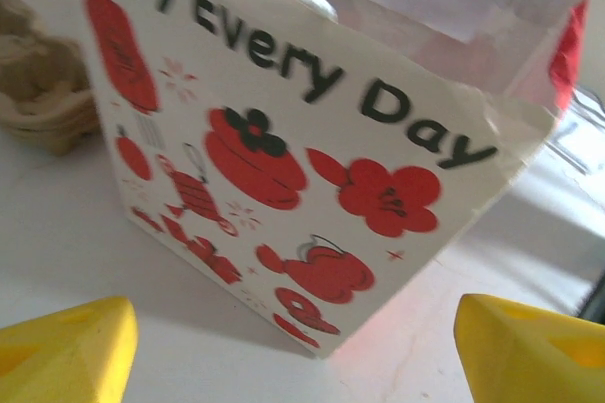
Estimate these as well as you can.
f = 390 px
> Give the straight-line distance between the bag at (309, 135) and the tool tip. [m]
0.070 m from the fingertips.
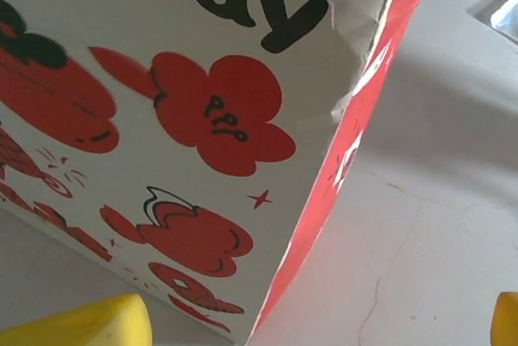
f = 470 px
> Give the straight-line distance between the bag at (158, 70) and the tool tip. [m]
0.074 m from the fingertips.
